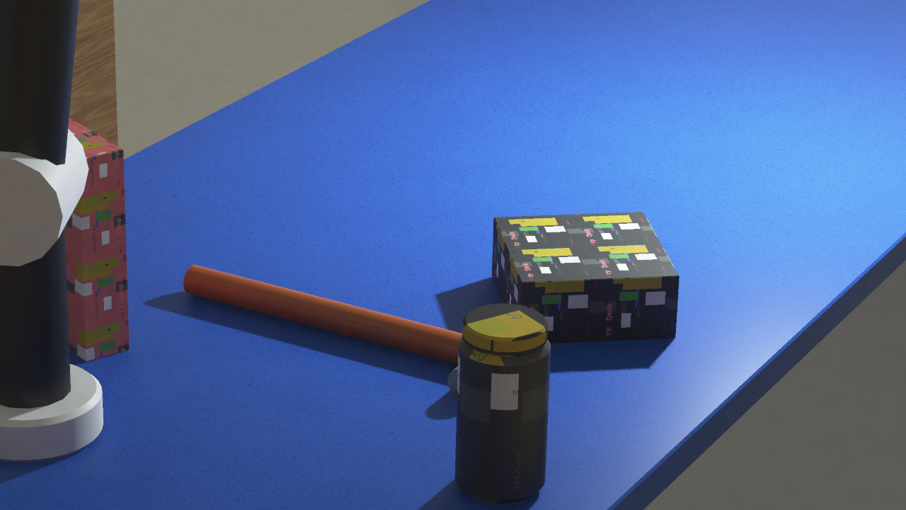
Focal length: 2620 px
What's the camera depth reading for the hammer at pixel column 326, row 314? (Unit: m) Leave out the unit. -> 2.14
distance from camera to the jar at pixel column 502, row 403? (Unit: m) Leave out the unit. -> 1.86
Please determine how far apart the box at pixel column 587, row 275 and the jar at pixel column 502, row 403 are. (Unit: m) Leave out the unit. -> 0.30
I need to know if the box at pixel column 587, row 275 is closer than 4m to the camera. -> yes
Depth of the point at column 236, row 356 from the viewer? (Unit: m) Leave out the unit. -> 2.11
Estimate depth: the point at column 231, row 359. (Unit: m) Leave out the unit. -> 2.11
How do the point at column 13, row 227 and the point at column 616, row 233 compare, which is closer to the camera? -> point at column 13, row 227
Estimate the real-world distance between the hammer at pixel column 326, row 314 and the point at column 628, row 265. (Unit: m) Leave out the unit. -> 0.25
